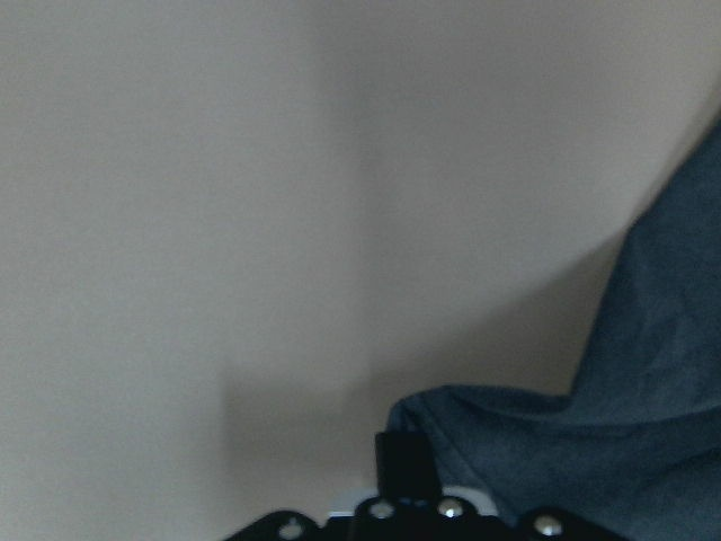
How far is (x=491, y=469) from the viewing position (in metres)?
0.178

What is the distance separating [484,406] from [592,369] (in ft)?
0.128

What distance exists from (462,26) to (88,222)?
12.9 centimetres

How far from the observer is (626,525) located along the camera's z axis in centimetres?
17.9

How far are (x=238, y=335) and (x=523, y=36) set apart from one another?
13.0 centimetres

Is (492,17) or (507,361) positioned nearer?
(492,17)

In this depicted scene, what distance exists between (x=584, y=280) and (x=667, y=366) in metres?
0.041

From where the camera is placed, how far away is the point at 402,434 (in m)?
0.145

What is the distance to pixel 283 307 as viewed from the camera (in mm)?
171

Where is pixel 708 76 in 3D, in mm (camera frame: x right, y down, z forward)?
(114, -65, 170)

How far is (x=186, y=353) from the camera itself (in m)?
0.171

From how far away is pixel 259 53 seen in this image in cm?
15.7

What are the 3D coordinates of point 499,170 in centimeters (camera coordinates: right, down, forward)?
(4.4, -3.3, 16.8)

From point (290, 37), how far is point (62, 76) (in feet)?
0.222

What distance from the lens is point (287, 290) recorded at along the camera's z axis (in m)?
0.171

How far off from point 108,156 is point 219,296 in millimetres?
54

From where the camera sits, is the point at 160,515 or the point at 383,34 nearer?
the point at 383,34

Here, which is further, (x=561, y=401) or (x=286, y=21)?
(x=561, y=401)

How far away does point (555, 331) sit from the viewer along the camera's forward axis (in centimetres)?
18.2

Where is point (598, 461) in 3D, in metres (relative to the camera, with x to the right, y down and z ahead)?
(0.082, 0.065, 0.180)

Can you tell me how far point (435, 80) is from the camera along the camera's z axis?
16.0 cm
